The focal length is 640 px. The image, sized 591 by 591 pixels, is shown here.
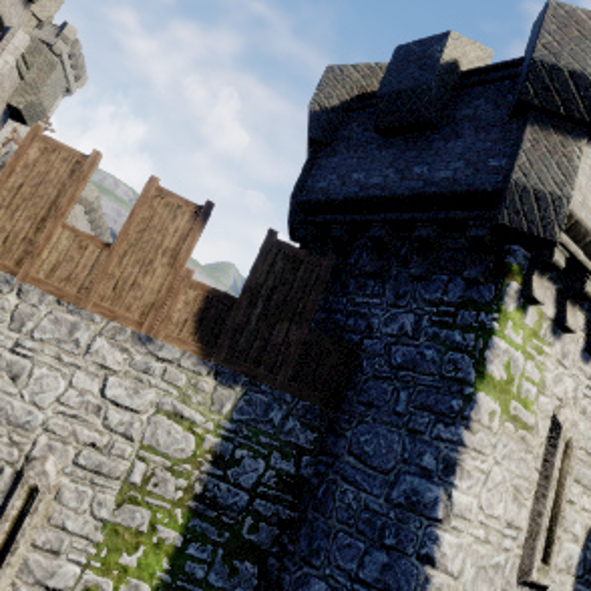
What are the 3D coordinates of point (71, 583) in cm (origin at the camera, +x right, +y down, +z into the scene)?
(-276, 350, 924)

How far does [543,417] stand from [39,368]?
278 inches

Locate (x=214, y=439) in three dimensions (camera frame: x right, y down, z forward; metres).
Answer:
(-1.09, 1.92, 9.78)

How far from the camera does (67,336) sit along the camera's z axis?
960 cm

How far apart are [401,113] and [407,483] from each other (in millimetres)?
5858

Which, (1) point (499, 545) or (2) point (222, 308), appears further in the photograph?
(2) point (222, 308)

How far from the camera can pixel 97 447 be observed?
9489 millimetres

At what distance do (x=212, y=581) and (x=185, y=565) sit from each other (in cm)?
41

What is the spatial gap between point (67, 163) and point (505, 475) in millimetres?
7671

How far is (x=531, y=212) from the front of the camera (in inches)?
337

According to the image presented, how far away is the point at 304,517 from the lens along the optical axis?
9747mm

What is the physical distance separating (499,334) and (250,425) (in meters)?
3.81

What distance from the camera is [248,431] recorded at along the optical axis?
988 cm

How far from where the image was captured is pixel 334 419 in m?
10.1

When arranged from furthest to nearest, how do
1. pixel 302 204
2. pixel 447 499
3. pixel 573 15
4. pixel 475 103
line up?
pixel 302 204 → pixel 475 103 → pixel 573 15 → pixel 447 499

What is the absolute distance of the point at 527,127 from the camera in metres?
8.76

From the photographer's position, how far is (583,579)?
33.5 feet

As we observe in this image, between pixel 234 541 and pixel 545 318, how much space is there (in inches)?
210

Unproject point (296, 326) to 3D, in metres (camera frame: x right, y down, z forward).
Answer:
(0.06, 0.39, 10.21)

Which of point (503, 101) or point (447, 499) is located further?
point (503, 101)

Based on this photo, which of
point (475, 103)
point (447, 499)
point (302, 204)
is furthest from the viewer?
point (302, 204)

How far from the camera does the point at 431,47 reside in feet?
34.8

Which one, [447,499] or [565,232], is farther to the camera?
[565,232]
